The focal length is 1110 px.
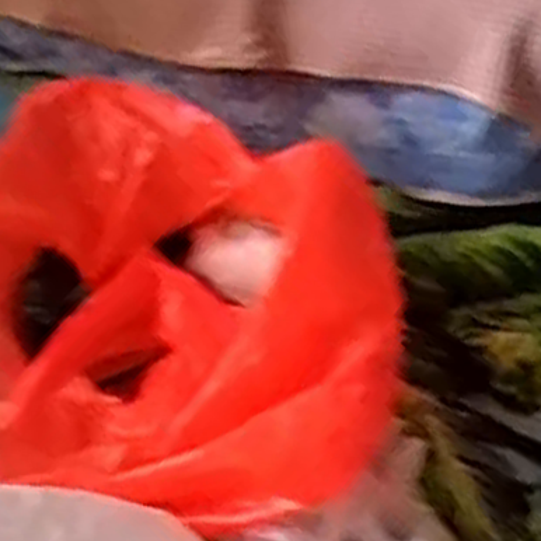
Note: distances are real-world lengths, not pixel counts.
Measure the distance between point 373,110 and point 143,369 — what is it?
247 millimetres

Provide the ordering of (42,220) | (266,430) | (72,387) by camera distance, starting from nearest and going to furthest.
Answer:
(266,430)
(72,387)
(42,220)

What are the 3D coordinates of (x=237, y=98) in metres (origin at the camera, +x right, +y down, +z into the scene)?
(-0.024, -0.125, 0.799)

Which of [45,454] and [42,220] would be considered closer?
[45,454]

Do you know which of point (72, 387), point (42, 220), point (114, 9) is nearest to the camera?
point (72, 387)

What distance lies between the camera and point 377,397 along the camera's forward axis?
0.617m

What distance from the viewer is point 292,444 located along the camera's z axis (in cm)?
58.0

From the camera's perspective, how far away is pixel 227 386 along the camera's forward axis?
59.2 cm

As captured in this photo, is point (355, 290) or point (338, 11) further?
point (338, 11)

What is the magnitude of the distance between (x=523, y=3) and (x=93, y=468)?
383 mm

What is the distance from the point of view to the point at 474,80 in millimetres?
716

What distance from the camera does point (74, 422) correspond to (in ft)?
2.109

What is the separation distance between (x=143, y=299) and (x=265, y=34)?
21.7cm

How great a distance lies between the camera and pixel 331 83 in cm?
77.4

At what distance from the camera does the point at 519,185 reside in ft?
2.472

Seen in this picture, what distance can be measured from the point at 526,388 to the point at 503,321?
0.046 meters

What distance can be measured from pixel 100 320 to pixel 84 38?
266mm

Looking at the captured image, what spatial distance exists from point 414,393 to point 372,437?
0.260 feet

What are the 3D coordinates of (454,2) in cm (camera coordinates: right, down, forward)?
(12.0, -17.5, 70.7)

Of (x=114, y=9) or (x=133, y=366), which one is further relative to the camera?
(x=114, y=9)

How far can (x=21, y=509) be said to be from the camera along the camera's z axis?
1.545 ft

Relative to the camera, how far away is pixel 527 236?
0.740m

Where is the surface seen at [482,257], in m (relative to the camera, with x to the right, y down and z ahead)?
(0.142, -0.009, 0.734)
